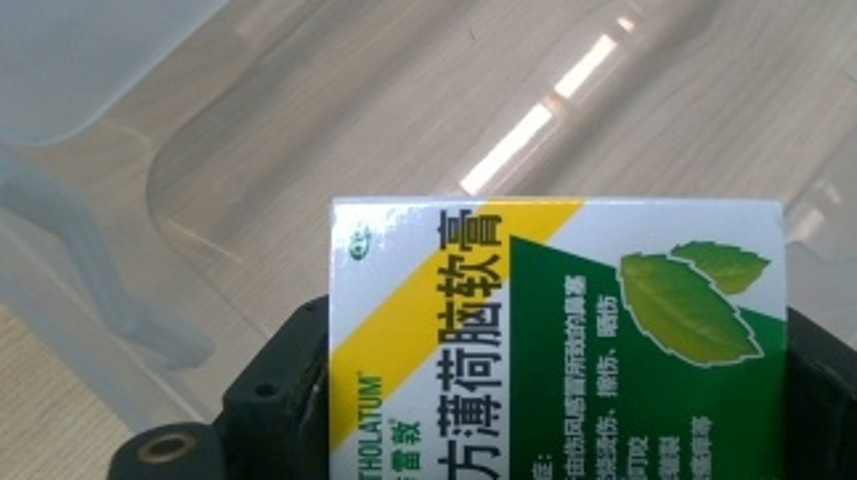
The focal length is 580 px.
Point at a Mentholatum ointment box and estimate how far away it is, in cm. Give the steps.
Position in the image: (558, 327)
Endpoints: (330, 368), (781, 368)
Span in the image = 781 − 330 = 451 px
True span ≈ 6.1 cm
Distance = focal length × true span / span in the image = 580 × 6.1 / 451 = 7.8 cm
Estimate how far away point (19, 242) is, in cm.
18.7
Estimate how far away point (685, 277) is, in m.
0.077
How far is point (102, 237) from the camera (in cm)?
18.8
